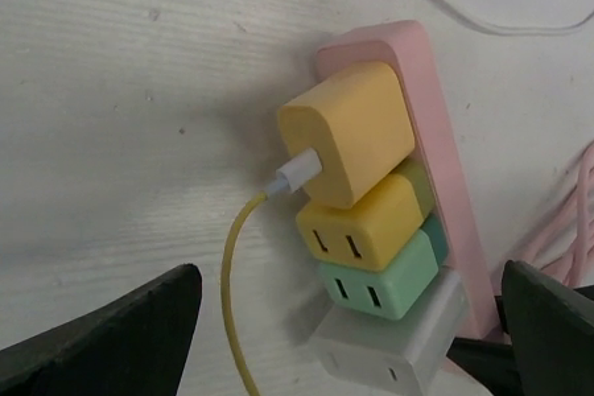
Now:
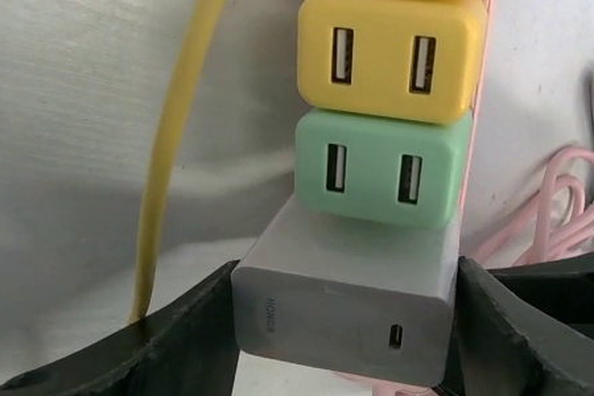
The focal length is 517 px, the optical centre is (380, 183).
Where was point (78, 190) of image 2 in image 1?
[287, 229]
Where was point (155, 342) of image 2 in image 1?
on the gripper
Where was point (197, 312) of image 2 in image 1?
on the gripper
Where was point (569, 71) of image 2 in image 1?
out of view
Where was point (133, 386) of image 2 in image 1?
on the gripper
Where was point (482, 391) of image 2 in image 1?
on the gripper
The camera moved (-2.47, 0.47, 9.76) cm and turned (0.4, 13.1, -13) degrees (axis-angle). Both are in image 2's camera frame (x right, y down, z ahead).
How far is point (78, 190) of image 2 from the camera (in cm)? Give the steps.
Match in image 1: (287, 229)
Lens distortion: small
Without the rotation = (287, 229) rotated by (-0.4, -13.1, 13) degrees = (149, 198)
Shift in x = 149 - 78 = 71 px
Pixels from centre = 149 - 380 = -231 px
Depth = (focal length × move right - pixels from centre × move ahead) / shift = (517 × (-2.47) - (-231) × 9.76) / 71 = (-1276.99 - (-2254.56)) / 71 = 977.57 / 71 = 13.8 cm
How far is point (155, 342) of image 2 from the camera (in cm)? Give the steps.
Match in image 1: it moves with the camera, so can't triangulate
Depth by eye ≈ 8.9 cm
